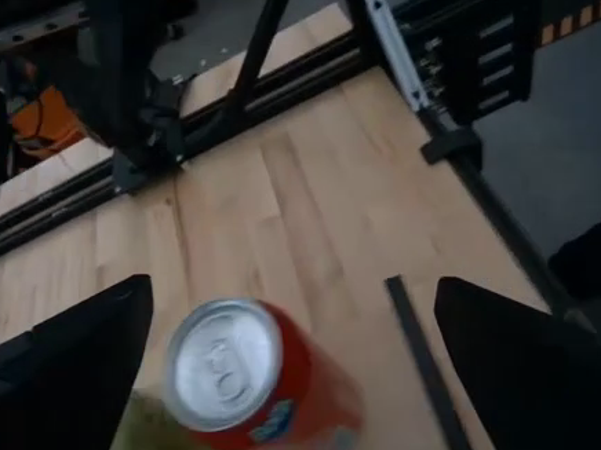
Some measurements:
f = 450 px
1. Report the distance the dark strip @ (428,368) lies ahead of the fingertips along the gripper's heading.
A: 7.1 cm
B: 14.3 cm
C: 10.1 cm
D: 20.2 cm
C
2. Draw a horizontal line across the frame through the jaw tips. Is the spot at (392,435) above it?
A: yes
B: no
B
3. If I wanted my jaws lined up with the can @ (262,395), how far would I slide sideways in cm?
Left: 0.9 cm
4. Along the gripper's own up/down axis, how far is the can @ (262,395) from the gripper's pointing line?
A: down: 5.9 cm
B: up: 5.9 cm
A
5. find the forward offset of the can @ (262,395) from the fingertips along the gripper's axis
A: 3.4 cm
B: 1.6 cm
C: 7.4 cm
A
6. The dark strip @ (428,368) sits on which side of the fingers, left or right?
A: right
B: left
A
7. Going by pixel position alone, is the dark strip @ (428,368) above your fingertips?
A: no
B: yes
A
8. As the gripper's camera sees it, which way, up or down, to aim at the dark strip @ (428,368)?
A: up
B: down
B
